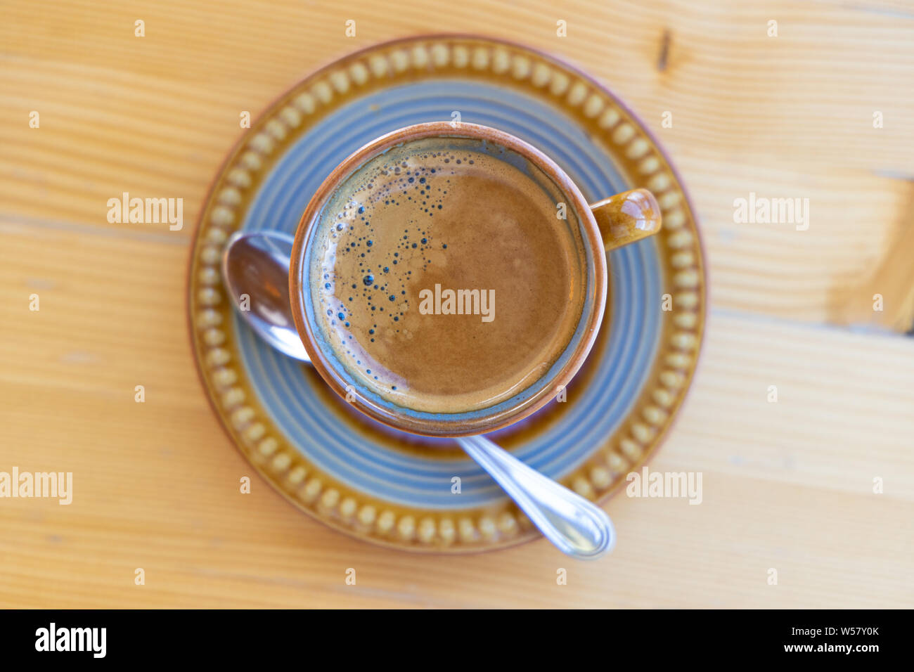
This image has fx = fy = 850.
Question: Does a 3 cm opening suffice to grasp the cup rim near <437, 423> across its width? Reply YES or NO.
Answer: NO.

